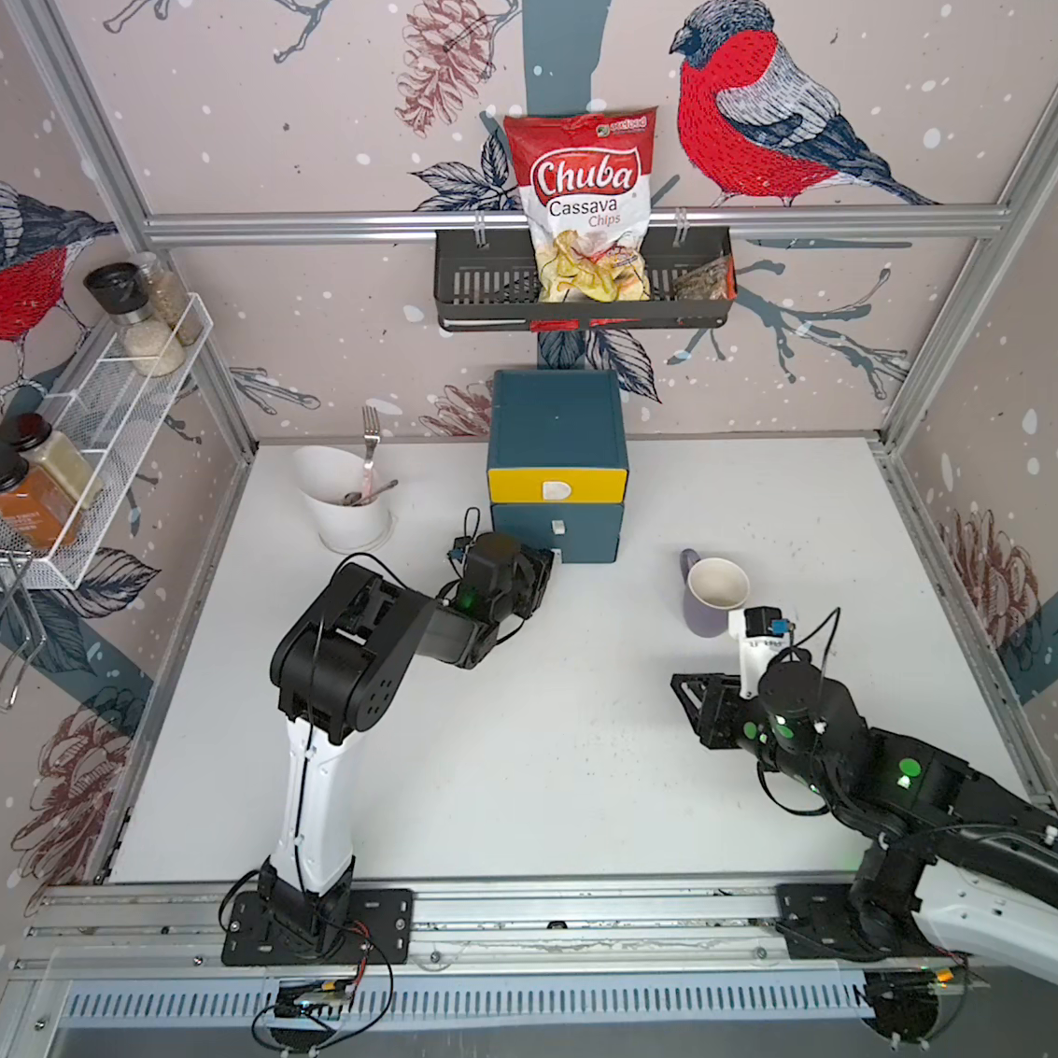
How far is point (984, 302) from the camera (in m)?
1.021
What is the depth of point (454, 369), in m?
1.177
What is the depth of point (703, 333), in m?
1.142
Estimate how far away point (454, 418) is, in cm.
124.7
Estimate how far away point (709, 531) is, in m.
1.097
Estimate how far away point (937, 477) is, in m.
1.152
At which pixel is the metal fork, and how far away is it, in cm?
(373, 424), 104.6 cm
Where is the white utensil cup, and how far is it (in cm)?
(362, 522), 102.6 cm
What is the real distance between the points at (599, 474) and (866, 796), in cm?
47.7
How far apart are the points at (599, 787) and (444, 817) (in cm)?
19.6
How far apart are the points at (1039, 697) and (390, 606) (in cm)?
89.9
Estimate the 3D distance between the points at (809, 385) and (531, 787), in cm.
83.3
